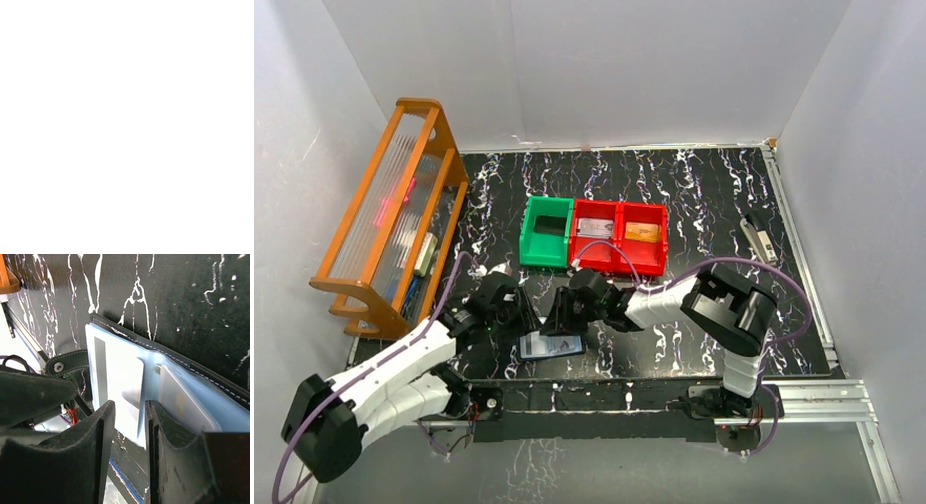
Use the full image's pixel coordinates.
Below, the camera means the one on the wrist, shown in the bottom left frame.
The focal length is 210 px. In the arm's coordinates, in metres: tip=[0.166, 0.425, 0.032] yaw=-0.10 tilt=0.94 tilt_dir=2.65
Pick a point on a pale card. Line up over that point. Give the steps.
Pale card: pixel (187, 405)
Going straight down, the gripper lands at: (134, 401)
Error right in the image ≈ 0.047 m
Error up in the image ≈ 0.028 m
Image right, in the arm's axes = (cos(yaw), sin(yaw)) = (cos(-0.10), sin(-0.10)) = (0.995, -0.100)
Image up, in the arm's axes = (-sin(yaw), cos(yaw)) = (0.100, 0.995)
Move = error right × image right + error up × image up = 0.047 × (0.995, -0.100) + 0.028 × (0.100, 0.995) = (0.050, 0.023) m
New position = tip + move = (0.166, 0.425) + (0.050, 0.023) = (0.216, 0.448) m
Distance to move = √(0.050² + 0.023²) = 0.055 m
Already lined up (within 0.02 m)? 0.055 ≥ 0.02, so no
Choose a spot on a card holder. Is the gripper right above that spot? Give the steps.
Card holder: pixel (208, 381)
Going straight down, the gripper lands at: (134, 401)
Error right in the image ≈ 0.049 m
Error up in the image ≈ 0.039 m
Image right, in the arm's axes = (cos(yaw), sin(yaw)) = (cos(-0.10), sin(-0.10)) = (0.995, -0.100)
Image up, in the arm's axes = (-sin(yaw), cos(yaw)) = (0.100, 0.995)
Move = error right × image right + error up × image up = 0.049 × (0.995, -0.100) + 0.039 × (0.100, 0.995) = (0.053, 0.034) m
New position = tip + move = (0.166, 0.425) + (0.053, 0.034) = (0.219, 0.459) m
Distance to move = √(0.053² + 0.034²) = 0.063 m
Lined up (within 0.02 m)? 0.063 ≥ 0.02, so no
